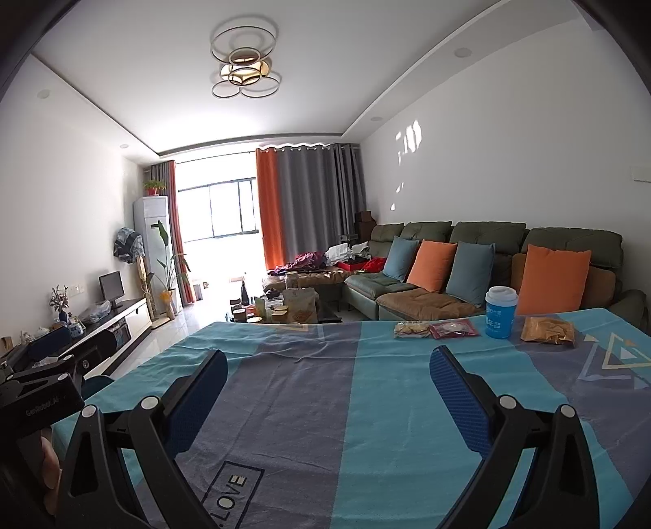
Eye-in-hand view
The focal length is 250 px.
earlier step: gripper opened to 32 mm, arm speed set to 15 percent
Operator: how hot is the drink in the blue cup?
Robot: can't tell from a photo
Operator: From the camera, how far is the point at (389, 369)?
Robot: Roughly 314 millimetres
Operator: camera to the point at (204, 379) distance pls
Robot: Roughly 82 millimetres
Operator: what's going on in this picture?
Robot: two black gripper jaws are over a teal and grey cloth with a blue cup and some small packets on it, in a living room with a long sofa and a bright window.
Operator: Give me the depth of the point seen at (412, 328).
Robot: Roughly 399 millimetres
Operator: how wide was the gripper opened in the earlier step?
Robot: 32 mm
